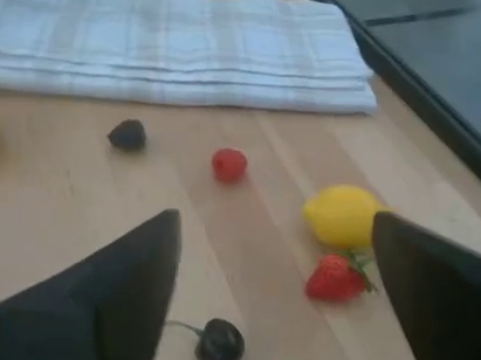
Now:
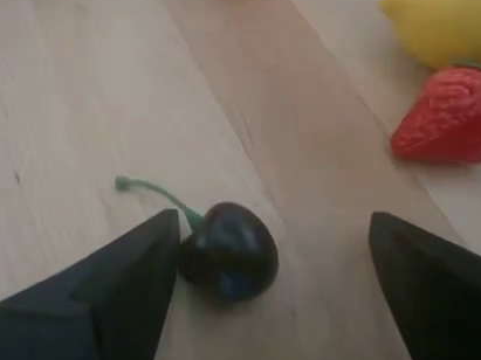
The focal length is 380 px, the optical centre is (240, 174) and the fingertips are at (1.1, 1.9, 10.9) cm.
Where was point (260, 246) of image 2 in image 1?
[236, 342]
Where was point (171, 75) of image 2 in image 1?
[191, 241]
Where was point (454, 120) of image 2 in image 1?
[333, 281]
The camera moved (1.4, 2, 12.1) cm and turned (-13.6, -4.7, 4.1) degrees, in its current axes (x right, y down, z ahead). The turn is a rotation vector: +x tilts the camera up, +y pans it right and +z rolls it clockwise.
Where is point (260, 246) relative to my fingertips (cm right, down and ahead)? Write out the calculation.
Same point in image 1: (236, 342)
Lens distortion: small, but the point shifts too little to triangulate reliably
Depth ≈ 9.6 cm
Right of the camera = (x − centre x) × depth / focal length = (260 − 240) × 9.6 / 380 = 0.5 cm
Down from the camera = (y − centre y) × depth / focal length = (246 − 174) × 9.6 / 380 = 1.8 cm
Offset = (right, down, depth) − fingertips = (0.5, 1.8, 9.6) − (1.1, 1.9, 10.9) = (-0.6, -0.1, -1.3) cm
Between the fingers? yes
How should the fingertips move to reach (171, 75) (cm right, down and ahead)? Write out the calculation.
Same point in image 1: (191, 241)
Lens distortion: small
Corrected for the turn = (191, 241) rotated by (13.6, 4.7, -4.1) degrees = (225, 152)
Parallax in y = 152 − 75 = 77 px
Pixels from centre = 152 − 174 = -22 px
Depth = (focal length × move down − pixels from centre × move ahead) / parallax = (380 × 2 − (-22) × 12.1) / 77 = (760 − (-266.2)) / 77 = 1026.2 / 77 = 13.3 cm
Right of the camera = (x − centre x) × depth / focal length = (171 − 240) × 13.3 / 380 = -2.4 cm
Down from the camera = (y − centre y) × depth / focal length = (75 − 174) × 13.3 / 380 = -3.5 cm
Offset = (right, down, depth) − fingertips = (-2.4, -3.5, 13.3) − (1.1, 1.9, 10.9) = (-3.5, -5.4, 2.4) cm
Between the fingers? no
